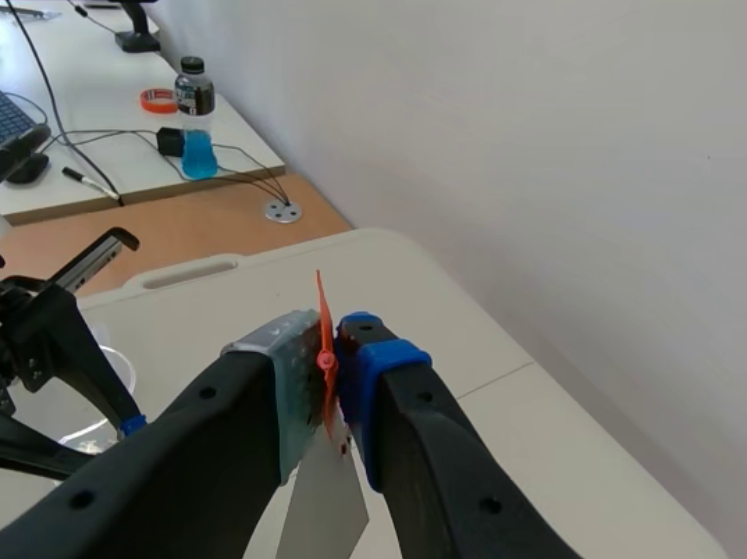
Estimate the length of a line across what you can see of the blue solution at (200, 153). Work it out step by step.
True size ~ 8.9 cm
Edge pixels: (200, 131), (200, 178)
Apparent size = 178 - 131 = 47 px
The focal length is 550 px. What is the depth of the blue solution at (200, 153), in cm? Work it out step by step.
Distance from the camera = focal length * true size / apparent size = 550 * 8.9 / 47 = 104.1 cm
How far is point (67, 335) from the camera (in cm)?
22.1
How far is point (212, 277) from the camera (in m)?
0.588
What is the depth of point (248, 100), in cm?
127.0
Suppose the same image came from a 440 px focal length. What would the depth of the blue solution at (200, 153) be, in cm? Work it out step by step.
Distance from the camera = focal length * true size / apparent size = 440 * 8.9 / 47 = 83.3 cm
